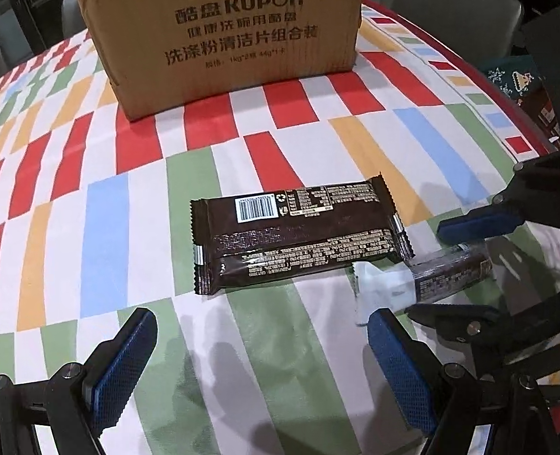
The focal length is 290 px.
whether the point at (323, 2) is farther from the viewer than the point at (18, 291)
Format: JSON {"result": true}
depth of the point at (185, 66)
[metres] Format: JSON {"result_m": 0.208}
Under 0.05 m from the camera, the point at (363, 454)? Format: JSON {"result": false}
What is the depth separation between the point at (276, 356) and the point at (59, 180), the farther of the two in metres? Format: JSON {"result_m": 0.063}
How much distance lies between the point at (323, 2) and the point at (281, 278), point to point in metres? Format: JSON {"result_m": 0.224}
In this picture, how far from the camera is the point at (281, 278) in metres? Format: JSON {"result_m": 0.158}
dist the point at (276, 356) to the point at (363, 454) in metres? Format: JSON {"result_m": 0.074}
How much is the distance from the point at (18, 291) to the point at (59, 180) in metres? Format: JSON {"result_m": 0.107}
